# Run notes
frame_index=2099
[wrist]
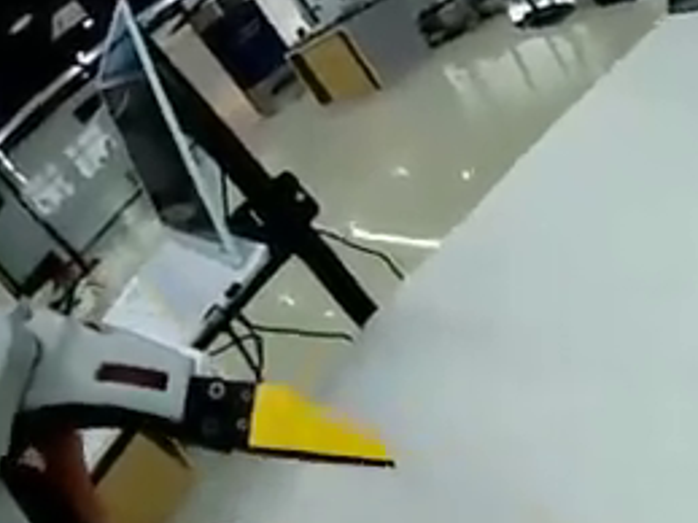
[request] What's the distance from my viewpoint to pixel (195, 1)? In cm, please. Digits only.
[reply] 559.4
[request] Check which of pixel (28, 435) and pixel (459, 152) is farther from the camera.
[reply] pixel (459, 152)
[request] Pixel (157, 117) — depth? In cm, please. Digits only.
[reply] 43.8
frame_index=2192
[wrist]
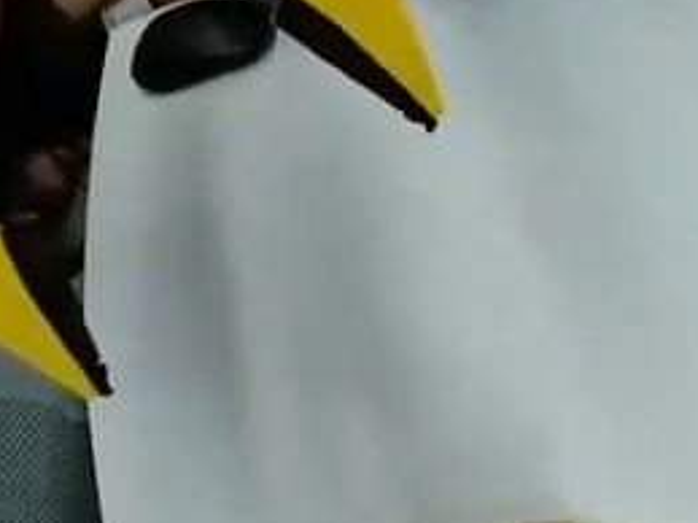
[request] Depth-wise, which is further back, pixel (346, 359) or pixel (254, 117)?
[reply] pixel (254, 117)
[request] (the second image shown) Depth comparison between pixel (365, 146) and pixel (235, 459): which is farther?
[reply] pixel (365, 146)
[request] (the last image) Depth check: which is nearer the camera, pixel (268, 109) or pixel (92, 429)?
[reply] pixel (92, 429)
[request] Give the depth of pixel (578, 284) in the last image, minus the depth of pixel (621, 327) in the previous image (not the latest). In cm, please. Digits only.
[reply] -13.9
